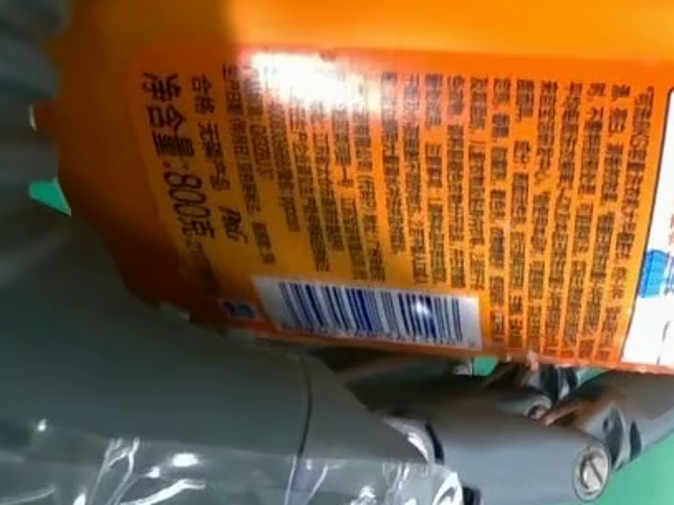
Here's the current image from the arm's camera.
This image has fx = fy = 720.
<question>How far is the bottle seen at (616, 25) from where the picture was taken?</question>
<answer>That's 7.4 cm.</answer>
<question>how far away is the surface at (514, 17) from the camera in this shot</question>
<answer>7.6 cm, roughly.</answer>
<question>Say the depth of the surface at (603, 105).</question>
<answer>It's 7.6 cm away.</answer>
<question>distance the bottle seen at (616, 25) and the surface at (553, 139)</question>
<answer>Just about 1.4 cm.</answer>
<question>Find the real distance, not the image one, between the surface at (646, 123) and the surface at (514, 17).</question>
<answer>It comes to 1.9 cm.</answer>
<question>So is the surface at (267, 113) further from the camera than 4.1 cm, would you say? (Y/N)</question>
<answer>Y</answer>
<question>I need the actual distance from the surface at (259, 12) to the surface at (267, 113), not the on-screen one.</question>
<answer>1.2 cm</answer>
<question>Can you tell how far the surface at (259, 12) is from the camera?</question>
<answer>Roughly 8.3 cm from the viewpoint.</answer>
